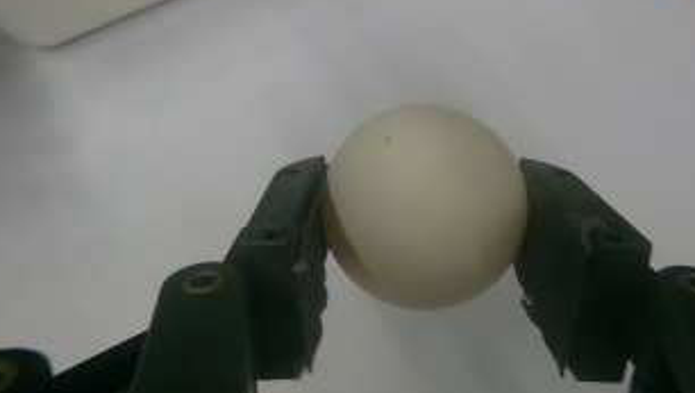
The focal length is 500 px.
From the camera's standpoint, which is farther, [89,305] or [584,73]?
[584,73]

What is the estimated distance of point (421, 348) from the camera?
222 mm

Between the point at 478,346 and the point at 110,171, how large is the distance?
19.3 cm

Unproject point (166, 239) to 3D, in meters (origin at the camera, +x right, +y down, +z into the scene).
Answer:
(-0.084, 0.020, 0.236)

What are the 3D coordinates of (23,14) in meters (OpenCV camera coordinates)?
(-0.153, -0.086, 0.236)

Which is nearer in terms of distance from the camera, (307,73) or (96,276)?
(96,276)

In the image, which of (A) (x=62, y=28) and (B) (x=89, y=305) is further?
(A) (x=62, y=28)

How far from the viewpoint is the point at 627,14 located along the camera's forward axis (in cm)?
27.9

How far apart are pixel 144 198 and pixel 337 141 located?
3.84 inches

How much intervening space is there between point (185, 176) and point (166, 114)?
3.6 centimetres

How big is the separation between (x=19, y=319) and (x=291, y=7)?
0.203 m

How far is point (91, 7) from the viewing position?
0.251 m

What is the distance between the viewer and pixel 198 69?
10.41 inches

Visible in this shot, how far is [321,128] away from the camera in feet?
0.836

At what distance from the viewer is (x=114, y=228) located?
0.238m

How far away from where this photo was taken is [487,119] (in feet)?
0.844

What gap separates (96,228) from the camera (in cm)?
23.8
